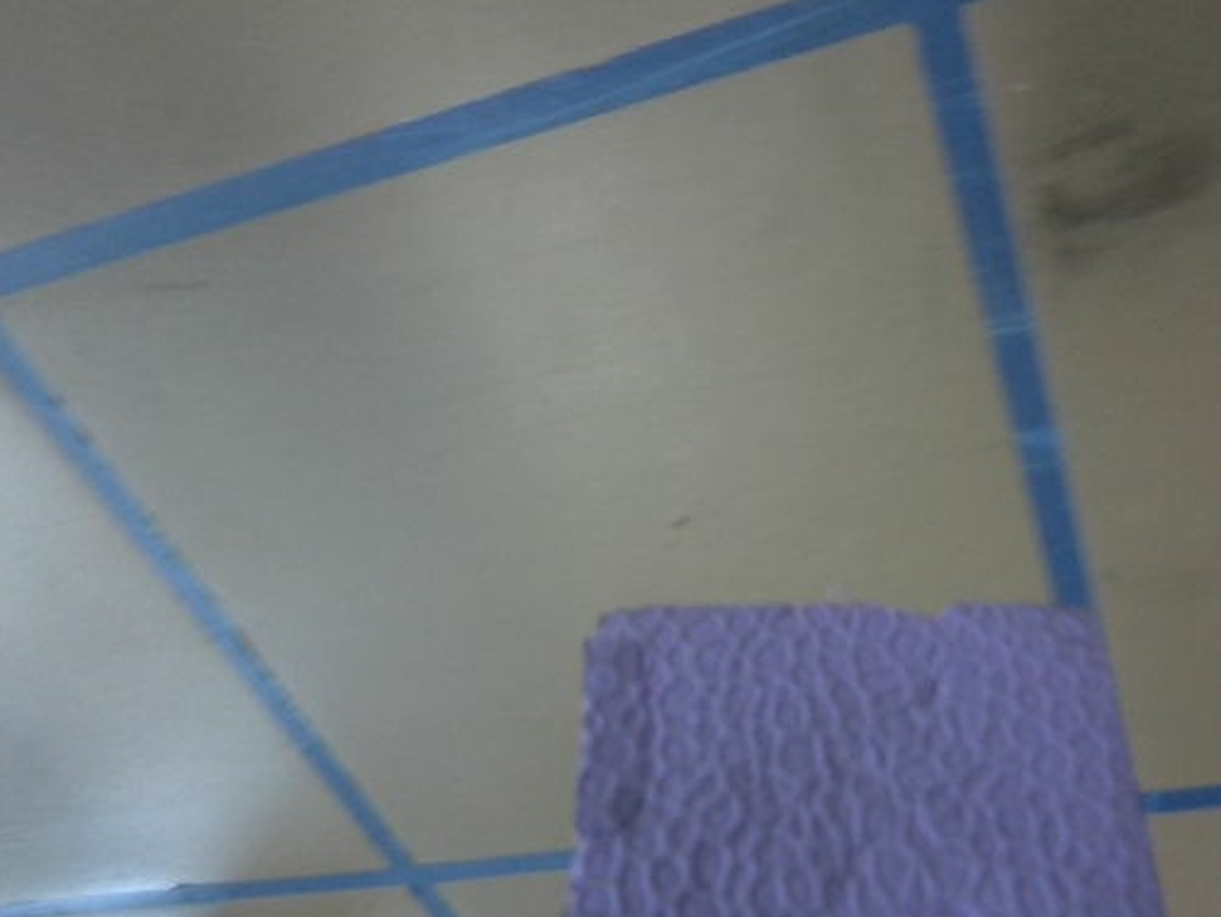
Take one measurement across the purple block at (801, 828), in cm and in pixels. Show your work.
Physical size ≈ 5.6 cm
Edges: (580, 828), (1144, 828)
Size in the image = 1144 - 580 = 564 px
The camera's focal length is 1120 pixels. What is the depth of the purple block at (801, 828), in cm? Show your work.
Distance = focal length * physical size / size in the image = 1120 * 5.6 / 564 = 11.1 cm
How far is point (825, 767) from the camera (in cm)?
11.4
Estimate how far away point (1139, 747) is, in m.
0.320
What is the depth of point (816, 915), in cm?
10.4
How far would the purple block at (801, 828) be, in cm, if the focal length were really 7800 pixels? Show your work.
Distance = focal length * physical size / size in the image = 7800 * 5.6 / 564 = 77.4 cm
